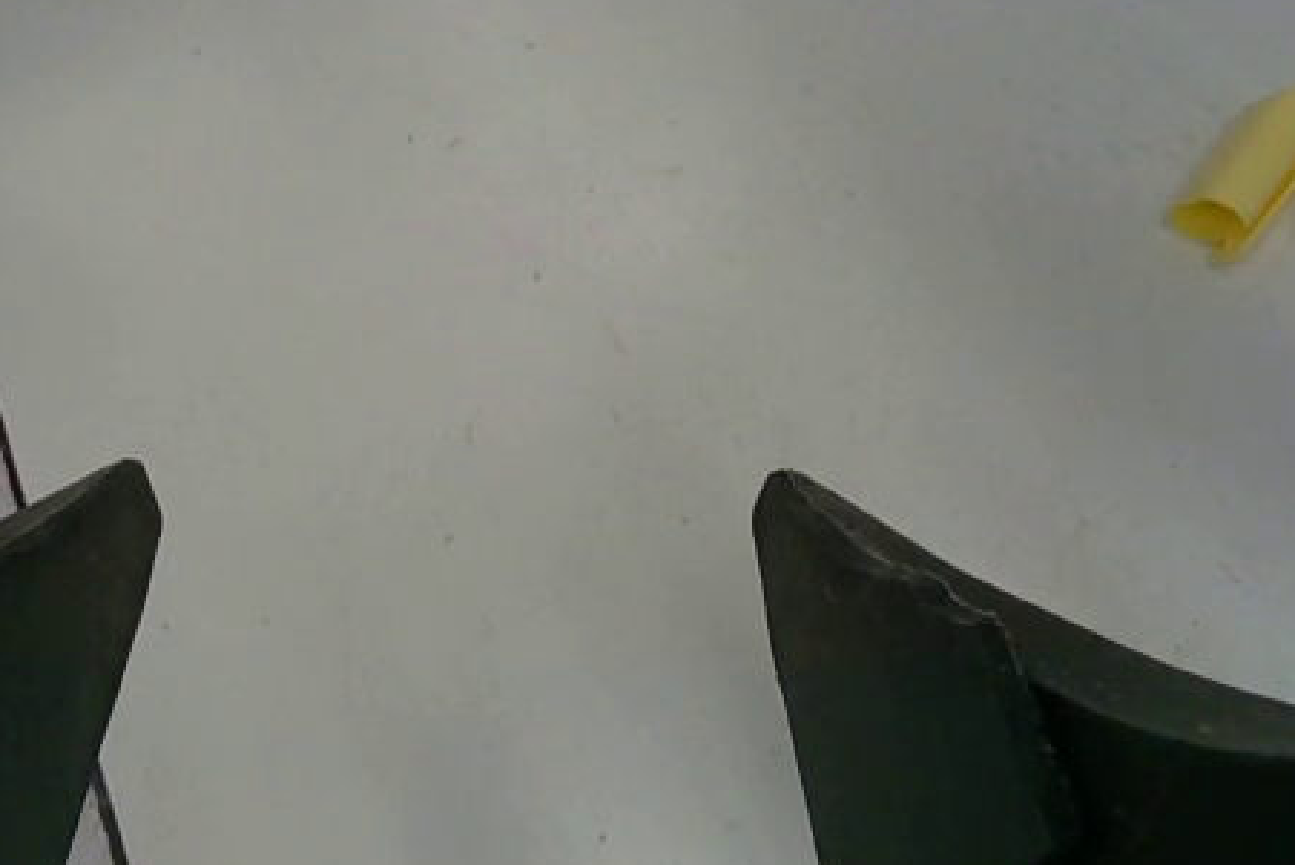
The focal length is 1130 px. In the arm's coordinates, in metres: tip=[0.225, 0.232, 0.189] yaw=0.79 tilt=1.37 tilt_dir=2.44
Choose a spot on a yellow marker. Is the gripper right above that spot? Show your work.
Yellow marker: pixel (1267, 150)
Spot straight below the gripper: (708, 714)
Error right in the picture: about 0.156 m
Error up in the picture: about 0.122 m
Picture right, in the arm's axes = (cos(yaw), sin(yaw)) = (cos(0.79), sin(0.79)) = (0.704, 0.710)
Picture up, in the arm's axes = (-sin(yaw), cos(yaw)) = (-0.710, 0.704)
Move = error right * picture right + error up * picture up = 0.156 * (0.704, 0.710) + 0.122 * (-0.710, 0.704) = (0.023, 0.197) m
Goal = tip + move = (0.225, 0.232) + (0.023, 0.197) = (0.248, 0.429) m
Distance to move = sqrt(0.023^2 + 0.197^2) = 0.198 m
Lined up (within 0.02 m)? 0.198 >= 0.02, so no
